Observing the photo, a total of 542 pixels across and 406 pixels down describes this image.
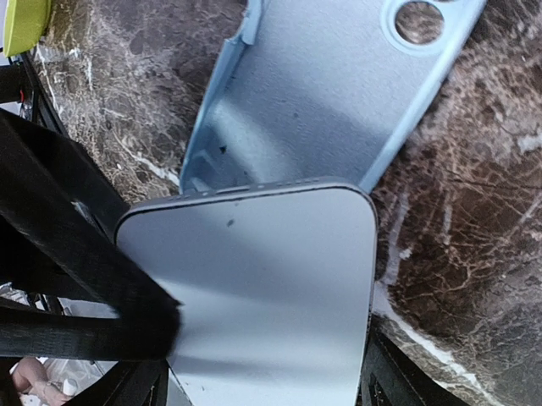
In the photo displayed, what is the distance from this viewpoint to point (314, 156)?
105 mm

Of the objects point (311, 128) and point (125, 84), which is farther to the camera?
point (125, 84)

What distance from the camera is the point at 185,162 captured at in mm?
131

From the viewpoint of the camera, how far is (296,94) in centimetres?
10.2

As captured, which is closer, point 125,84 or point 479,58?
point 479,58

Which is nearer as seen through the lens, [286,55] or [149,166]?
[286,55]

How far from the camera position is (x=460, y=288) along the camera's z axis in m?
0.086

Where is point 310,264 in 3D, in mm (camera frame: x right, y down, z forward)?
(12, 15, 71)

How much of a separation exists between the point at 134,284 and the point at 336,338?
0.060 m

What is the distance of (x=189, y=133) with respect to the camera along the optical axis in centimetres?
14.2

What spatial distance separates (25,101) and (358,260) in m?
0.476

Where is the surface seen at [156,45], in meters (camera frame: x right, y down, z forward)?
(-0.061, -0.090, 0.140)

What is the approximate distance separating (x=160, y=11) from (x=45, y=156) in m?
0.104

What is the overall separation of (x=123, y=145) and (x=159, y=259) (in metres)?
0.141

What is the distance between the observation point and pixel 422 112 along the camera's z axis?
7.2 centimetres

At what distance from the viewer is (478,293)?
8.2 centimetres

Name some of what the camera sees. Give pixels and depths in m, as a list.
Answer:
- phone (253, 288): 0.074 m
- case (338, 85): 0.093 m

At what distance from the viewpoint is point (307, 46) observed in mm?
94
